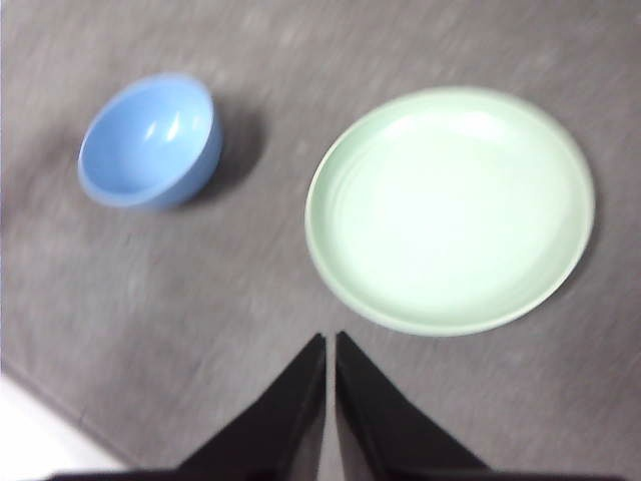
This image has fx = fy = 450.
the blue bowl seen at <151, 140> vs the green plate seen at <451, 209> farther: The blue bowl.
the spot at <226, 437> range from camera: 7.5 cm.
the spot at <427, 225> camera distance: 34.8 cm.
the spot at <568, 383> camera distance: 28.3 cm.
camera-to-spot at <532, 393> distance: 28.6 cm.
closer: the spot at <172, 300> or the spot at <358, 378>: The spot at <358, 378>.
